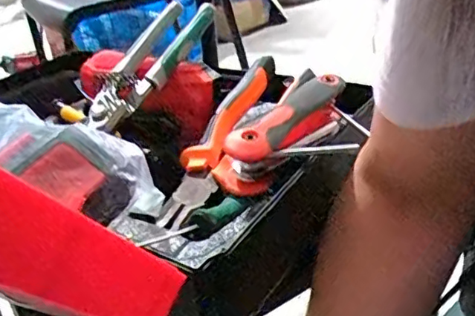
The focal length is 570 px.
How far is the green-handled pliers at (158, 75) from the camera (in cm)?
43.8
